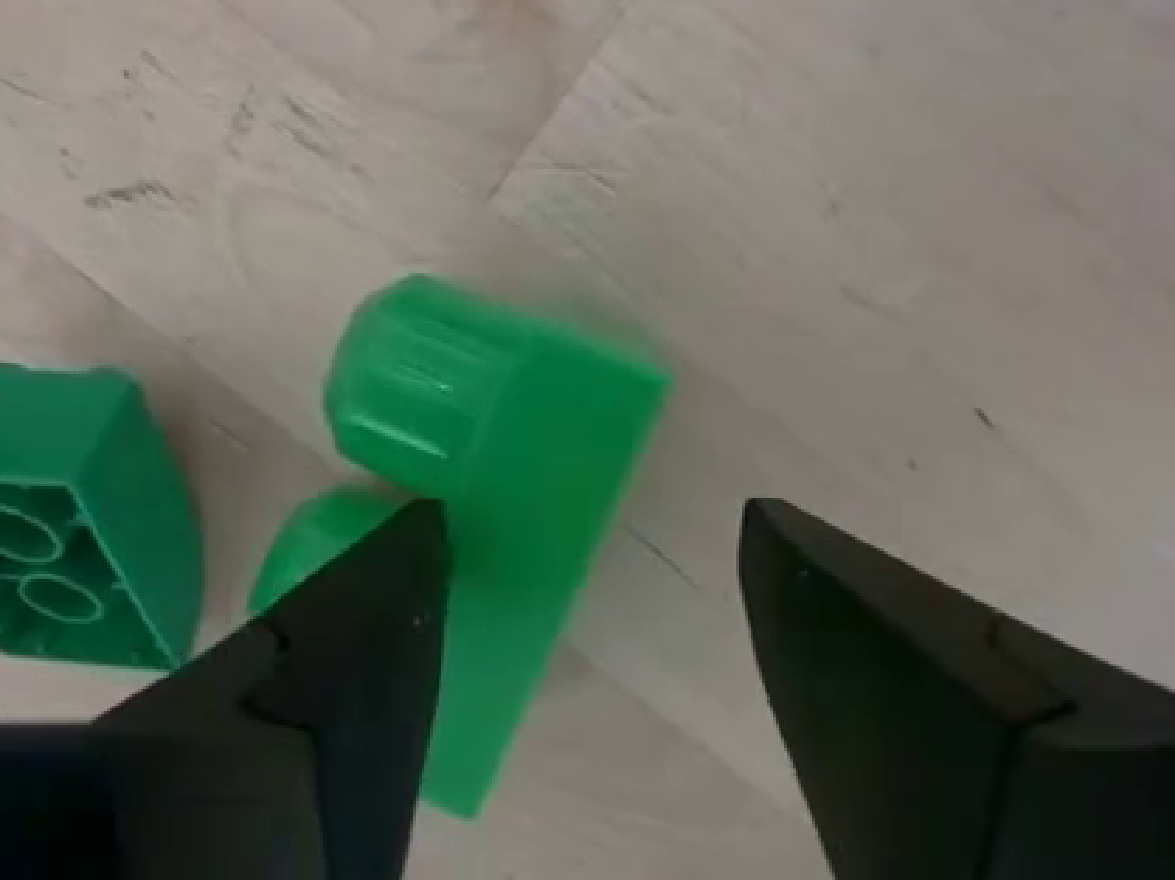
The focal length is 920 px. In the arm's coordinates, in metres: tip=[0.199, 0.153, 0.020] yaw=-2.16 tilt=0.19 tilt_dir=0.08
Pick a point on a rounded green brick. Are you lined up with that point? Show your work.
Rounded green brick: at (484, 501)
Where the gripper would land: (591, 524)
Gap right in the image ≈ -0.013 m
Gap up in the image ≈ 0.003 m
Image right, in the arm's axes = (cos(yaw), sin(yaw)) = (cos(-2.16), sin(-2.16)) = (-0.556, -0.831)
Image up, in the arm's axes = (-sin(yaw), cos(yaw)) = (0.831, -0.556)
Move = gap right × image right + gap up × image up = -0.013 × (-0.556, -0.831) + 0.003 × (0.831, -0.556) = (0.010, 0.009) m
Goal = tip + move = (0.199, 0.153) + (0.010, 0.009) = (0.209, 0.162) m
Distance to move = √(0.010² + 0.009²) = 0.013 m
Lined up (within 0.02 m)? 0.013 < 0.02, so yes
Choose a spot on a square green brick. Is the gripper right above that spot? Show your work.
Square green brick: at (35, 501)
Where the gripper would land: (591, 524)
Gap right in the image ≈ -0.074 m
Gap up in the image ≈ 0.000 m
Image right, in the arm's axes = (cos(yaw), sin(yaw)) = (cos(-2.16), sin(-2.16)) = (-0.556, -0.831)
Image up, in the arm's axes = (-sin(yaw), cos(yaw)) = (0.831, -0.556)
Move = gap right × image right + gap up × image up = -0.074 × (-0.556, -0.831) + 0.000 × (0.831, -0.556) = (0.041, 0.061) m
Goal = tip + move = (0.199, 0.153) + (0.041, 0.061) = (0.240, 0.214) m
Distance to move = √(0.041² + 0.061²) = 0.073 m
Lined up (within 0.02 m)? 0.073 ≥ 0.02, so no
